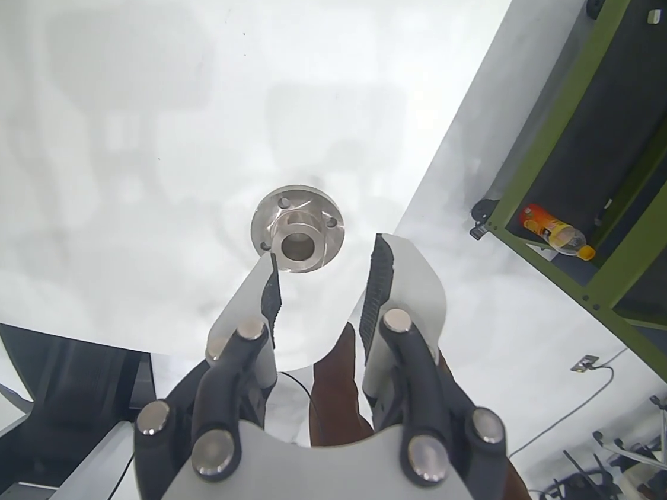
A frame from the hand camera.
- the orange bottle near (555, 234) length estimate: 20 cm.
- the orange bottle near (555, 234) physical width: 7 cm.
- the orange bottle near (555, 234) to the small metal flange near (295, 237) straight line: 77 cm.
- sensor-to-green rack near (558, 106) distance: 62 cm.
